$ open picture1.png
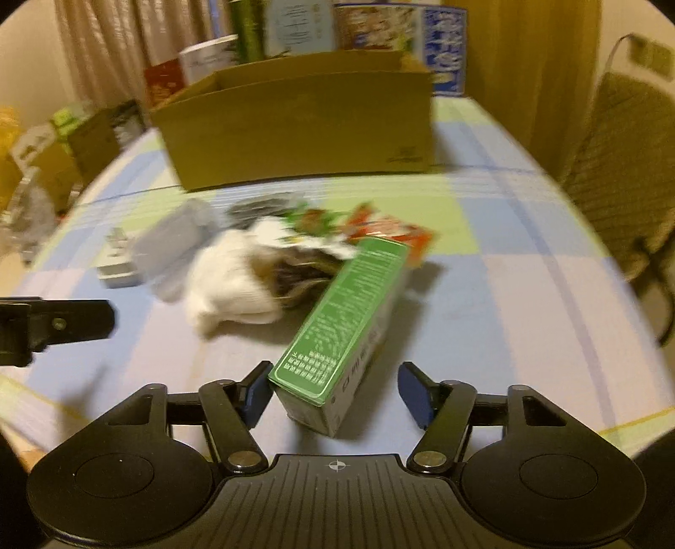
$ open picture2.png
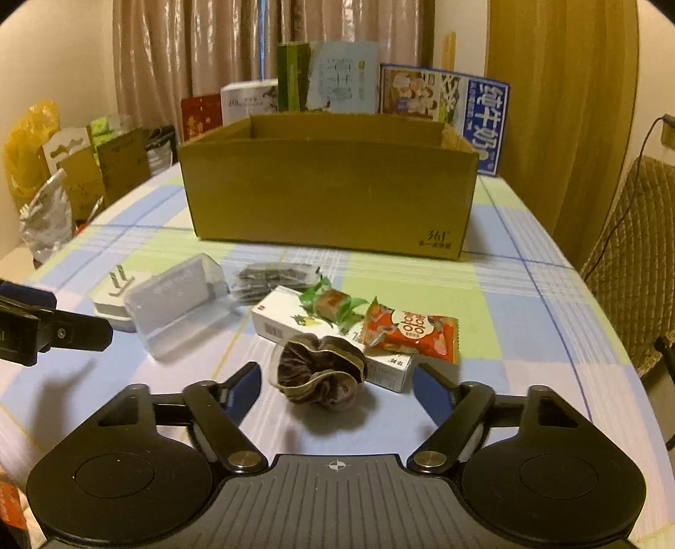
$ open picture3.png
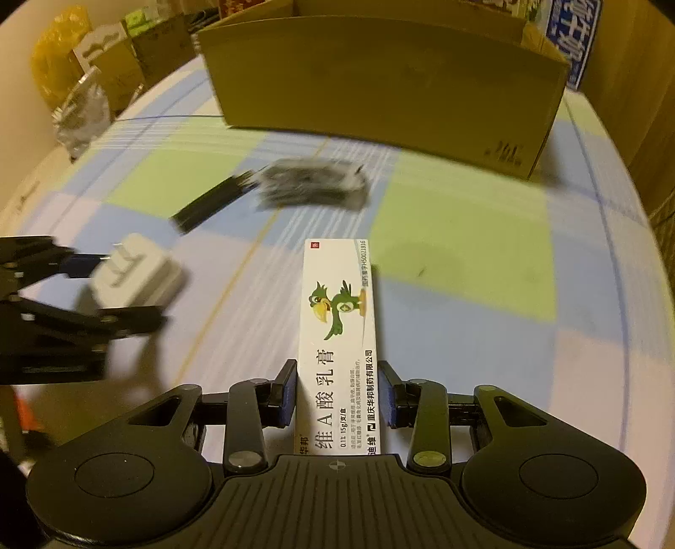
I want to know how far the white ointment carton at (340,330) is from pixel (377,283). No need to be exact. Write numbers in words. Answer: Seventy-three millimetres.
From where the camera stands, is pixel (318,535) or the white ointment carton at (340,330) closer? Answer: Pixel (318,535).
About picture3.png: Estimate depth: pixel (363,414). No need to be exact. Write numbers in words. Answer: One hundred twenty-one millimetres.
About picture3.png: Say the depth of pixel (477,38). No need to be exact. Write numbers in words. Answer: One hundred fifty-seven millimetres.
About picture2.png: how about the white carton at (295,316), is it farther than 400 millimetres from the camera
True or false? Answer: False.
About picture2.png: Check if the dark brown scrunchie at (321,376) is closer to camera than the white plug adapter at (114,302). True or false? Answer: True.
